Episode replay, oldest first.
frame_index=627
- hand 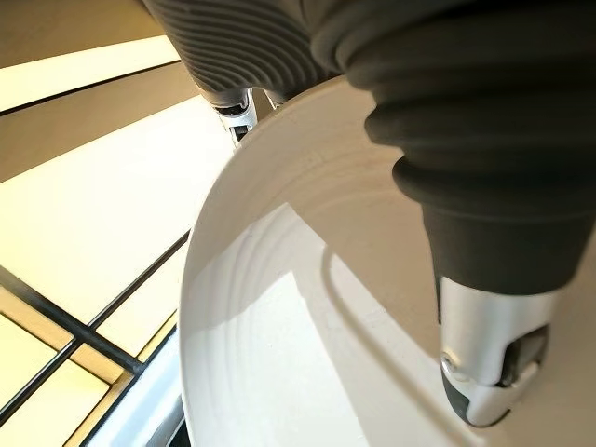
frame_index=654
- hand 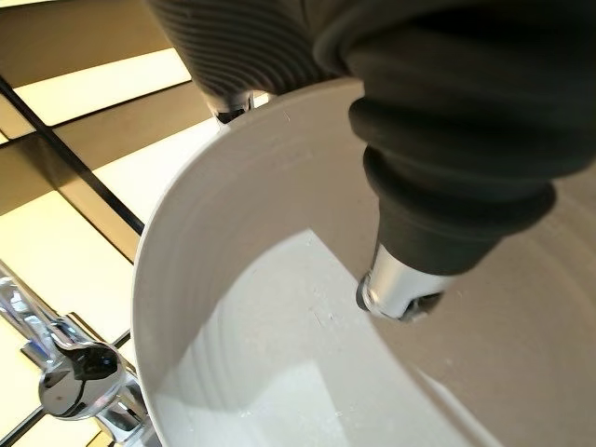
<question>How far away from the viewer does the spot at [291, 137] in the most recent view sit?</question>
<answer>Around 11.0 cm</answer>
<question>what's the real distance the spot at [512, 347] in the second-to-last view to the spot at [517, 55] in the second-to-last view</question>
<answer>Around 6.0 cm</answer>
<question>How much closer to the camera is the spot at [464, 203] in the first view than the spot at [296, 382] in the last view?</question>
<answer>9.0 cm</answer>
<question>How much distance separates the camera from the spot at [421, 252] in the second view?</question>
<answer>Around 7.3 cm</answer>
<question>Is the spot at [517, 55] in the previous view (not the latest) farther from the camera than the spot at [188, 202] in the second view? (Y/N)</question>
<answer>N</answer>
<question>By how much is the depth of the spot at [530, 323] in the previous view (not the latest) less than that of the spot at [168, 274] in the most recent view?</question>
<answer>7.3 cm</answer>
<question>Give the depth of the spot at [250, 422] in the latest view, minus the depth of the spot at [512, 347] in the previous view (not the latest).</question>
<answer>7.4 cm</answer>
